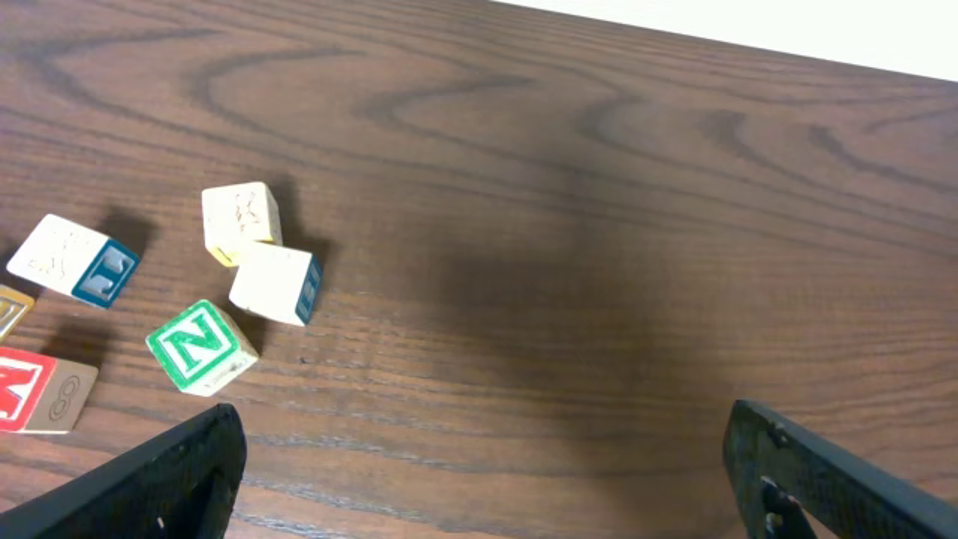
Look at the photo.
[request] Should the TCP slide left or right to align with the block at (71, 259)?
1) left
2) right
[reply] 1
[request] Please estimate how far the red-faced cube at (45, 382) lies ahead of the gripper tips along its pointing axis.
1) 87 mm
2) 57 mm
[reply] 1
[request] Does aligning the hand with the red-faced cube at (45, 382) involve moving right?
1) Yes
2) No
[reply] 2
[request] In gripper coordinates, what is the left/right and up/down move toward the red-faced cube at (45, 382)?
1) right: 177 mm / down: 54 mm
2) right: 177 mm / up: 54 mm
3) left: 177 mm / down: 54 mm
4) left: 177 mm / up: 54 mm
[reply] 3
